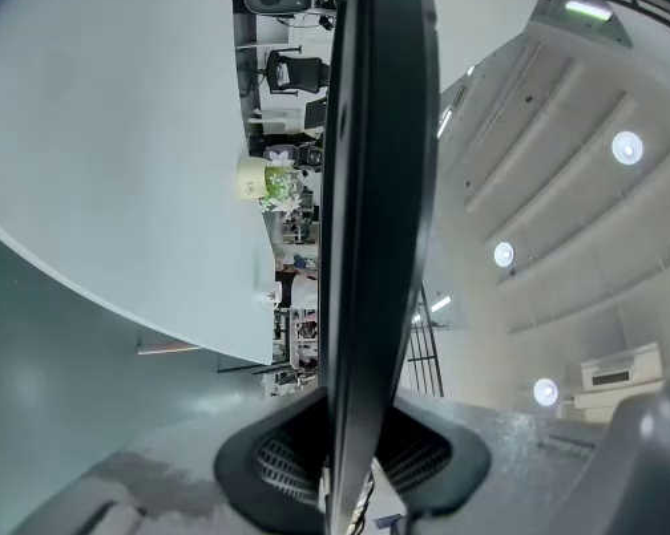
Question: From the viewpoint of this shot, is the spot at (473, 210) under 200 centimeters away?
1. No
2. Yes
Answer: 1. No

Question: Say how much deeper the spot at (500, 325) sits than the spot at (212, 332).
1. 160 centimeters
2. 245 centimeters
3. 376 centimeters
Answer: 3. 376 centimeters

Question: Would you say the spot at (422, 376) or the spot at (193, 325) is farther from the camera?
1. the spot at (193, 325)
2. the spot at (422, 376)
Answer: 2. the spot at (422, 376)

